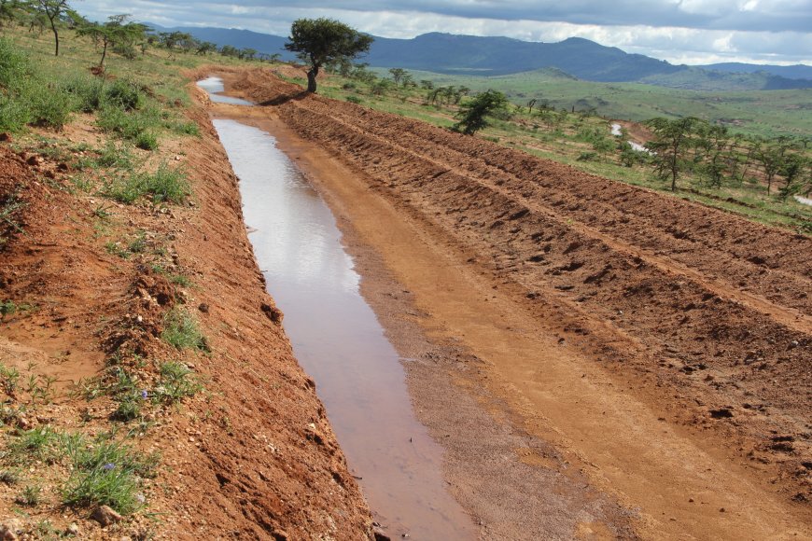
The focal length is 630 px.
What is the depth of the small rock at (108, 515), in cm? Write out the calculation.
Opposite edges: (94, 507), (116, 523)
Physical size ≈ 17.3 cm
Size in pixels = √((116 − 94)² + (523 − 507)²) = 27 px
Distance = focal length × physical size / size in pixels = 630 × 17.3 / 27 = 403.7 cm
